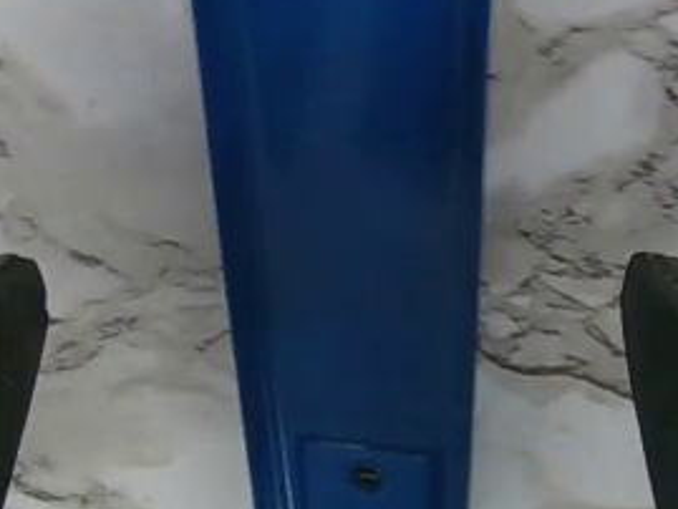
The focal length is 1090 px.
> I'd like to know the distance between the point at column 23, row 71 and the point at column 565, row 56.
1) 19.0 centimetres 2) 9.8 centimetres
2)
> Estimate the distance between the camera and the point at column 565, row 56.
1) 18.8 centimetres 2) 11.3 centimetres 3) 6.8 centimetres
1)
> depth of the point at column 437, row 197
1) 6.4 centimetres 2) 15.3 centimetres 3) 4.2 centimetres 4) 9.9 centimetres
2)
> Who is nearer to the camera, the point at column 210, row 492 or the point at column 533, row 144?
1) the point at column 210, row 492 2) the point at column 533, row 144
2)
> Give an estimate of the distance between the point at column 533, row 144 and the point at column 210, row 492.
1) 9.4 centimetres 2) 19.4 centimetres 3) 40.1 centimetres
1)
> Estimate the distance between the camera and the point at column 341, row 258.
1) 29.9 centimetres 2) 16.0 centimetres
2)
